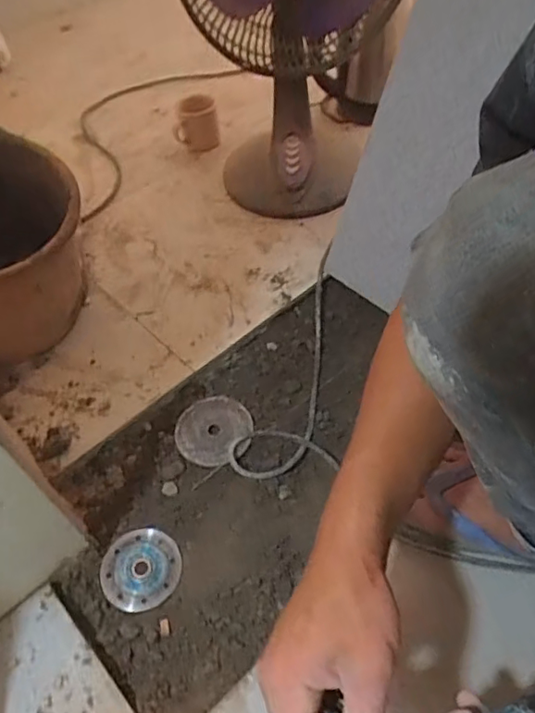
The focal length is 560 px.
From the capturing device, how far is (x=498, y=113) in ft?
0.906

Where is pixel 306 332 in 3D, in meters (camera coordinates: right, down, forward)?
(0.057, -0.034, 0.812)

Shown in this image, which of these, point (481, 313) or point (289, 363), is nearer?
point (481, 313)

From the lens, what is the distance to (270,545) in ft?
2.062

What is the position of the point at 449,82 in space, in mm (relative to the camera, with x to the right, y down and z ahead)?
(197, -297, 604)

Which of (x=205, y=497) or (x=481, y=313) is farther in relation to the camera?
(x=205, y=497)

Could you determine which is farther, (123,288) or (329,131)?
(329,131)

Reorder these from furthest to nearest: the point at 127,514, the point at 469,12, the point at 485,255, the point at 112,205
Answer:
the point at 112,205 > the point at 127,514 > the point at 469,12 > the point at 485,255

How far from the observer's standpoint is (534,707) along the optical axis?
34.9cm

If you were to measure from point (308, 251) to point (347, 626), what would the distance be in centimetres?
62.7

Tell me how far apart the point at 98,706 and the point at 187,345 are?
42.9 cm

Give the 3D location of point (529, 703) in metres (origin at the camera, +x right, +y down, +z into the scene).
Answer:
(0.167, 0.220, 0.353)

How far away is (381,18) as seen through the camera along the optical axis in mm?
774

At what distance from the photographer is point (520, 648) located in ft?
1.688

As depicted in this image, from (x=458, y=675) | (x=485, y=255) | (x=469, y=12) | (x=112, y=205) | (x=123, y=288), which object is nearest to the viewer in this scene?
(x=485, y=255)

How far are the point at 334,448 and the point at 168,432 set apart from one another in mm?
218

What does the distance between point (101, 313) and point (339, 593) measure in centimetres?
61.1

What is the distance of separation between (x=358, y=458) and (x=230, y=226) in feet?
2.027

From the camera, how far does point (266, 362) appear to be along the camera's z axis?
77.8 centimetres

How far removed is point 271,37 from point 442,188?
325 millimetres

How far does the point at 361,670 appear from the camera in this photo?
299 mm

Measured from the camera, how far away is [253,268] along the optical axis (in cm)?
84.3

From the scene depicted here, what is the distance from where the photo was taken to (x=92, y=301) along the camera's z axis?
84.3cm
